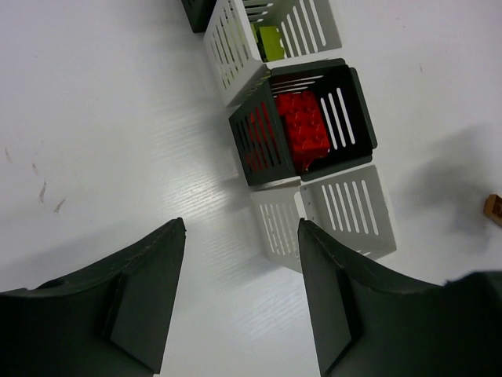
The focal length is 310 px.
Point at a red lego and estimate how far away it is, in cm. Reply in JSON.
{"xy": [299, 110], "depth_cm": 27.8}
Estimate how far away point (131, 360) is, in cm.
8.7
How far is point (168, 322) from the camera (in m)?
0.123
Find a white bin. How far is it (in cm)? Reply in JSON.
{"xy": [306, 23], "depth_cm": 27.6}
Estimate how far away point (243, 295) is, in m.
0.312
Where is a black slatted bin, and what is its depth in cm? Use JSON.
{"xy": [256, 125], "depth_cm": 25.5}
